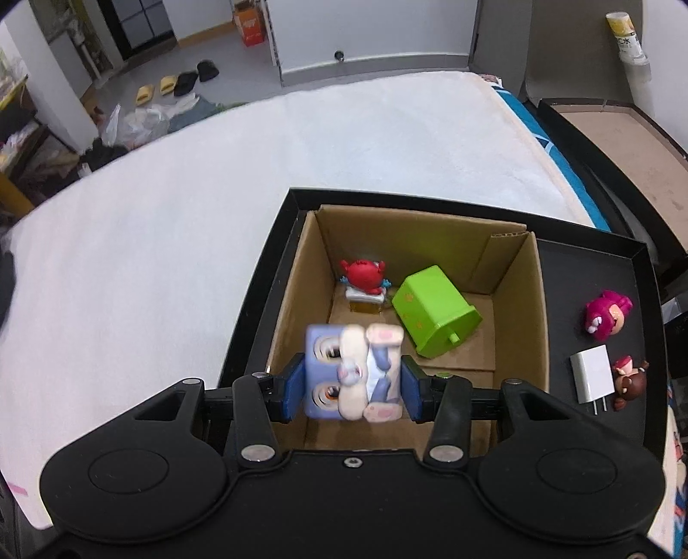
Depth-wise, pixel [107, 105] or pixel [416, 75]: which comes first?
pixel [416, 75]
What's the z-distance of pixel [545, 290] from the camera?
roughly 10.8 inches
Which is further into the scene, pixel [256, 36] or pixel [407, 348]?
pixel [256, 36]
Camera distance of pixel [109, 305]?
roughly 12.0 inches
